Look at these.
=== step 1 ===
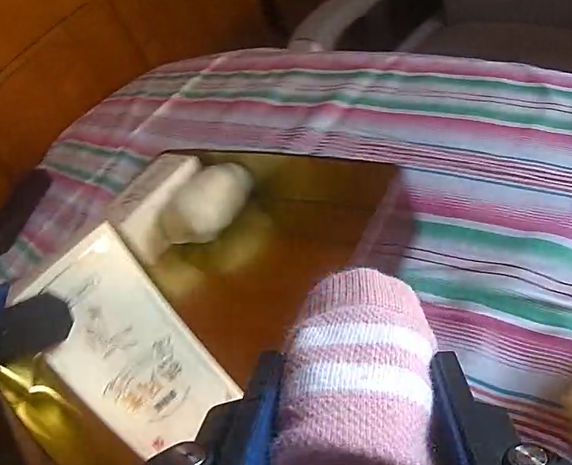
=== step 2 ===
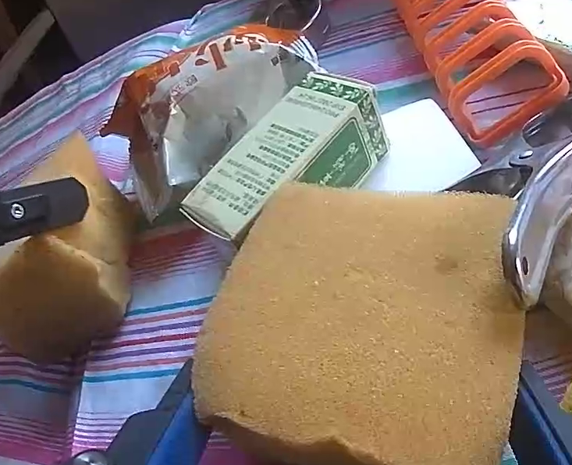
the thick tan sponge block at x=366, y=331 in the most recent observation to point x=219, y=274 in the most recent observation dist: 10.0 cm
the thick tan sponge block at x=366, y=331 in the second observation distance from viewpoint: 10.5 cm
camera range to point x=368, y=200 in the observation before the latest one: 34.4 cm
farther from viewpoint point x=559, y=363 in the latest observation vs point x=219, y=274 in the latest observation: point x=219, y=274 in the latest observation
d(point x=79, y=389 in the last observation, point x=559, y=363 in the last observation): 18.9 cm
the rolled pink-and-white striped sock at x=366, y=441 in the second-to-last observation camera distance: 8.3 cm
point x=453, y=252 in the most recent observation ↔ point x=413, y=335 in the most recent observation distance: 2.4 cm
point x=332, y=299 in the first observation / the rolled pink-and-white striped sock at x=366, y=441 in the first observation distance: 4.3 cm
